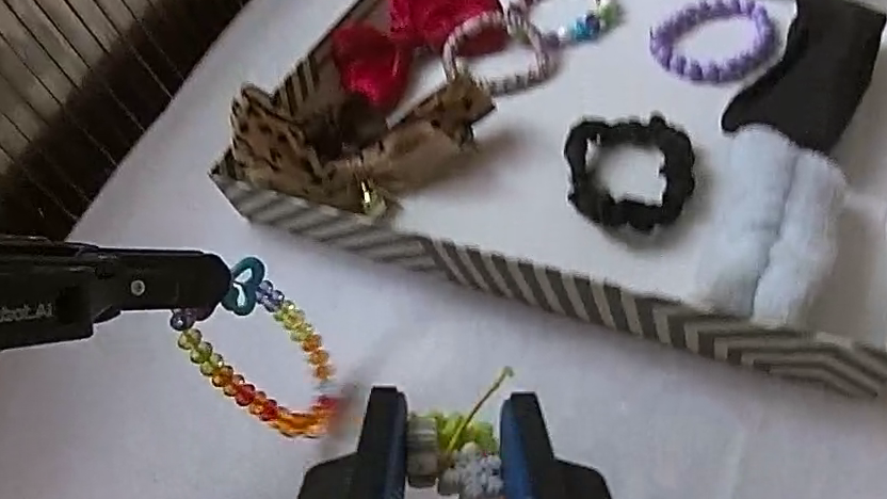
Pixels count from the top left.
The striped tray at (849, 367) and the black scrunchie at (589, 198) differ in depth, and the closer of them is the striped tray.
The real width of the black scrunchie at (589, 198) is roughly 5 cm.
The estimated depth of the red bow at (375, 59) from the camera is 38 cm.
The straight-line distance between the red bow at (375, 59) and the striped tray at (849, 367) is 31 cm.
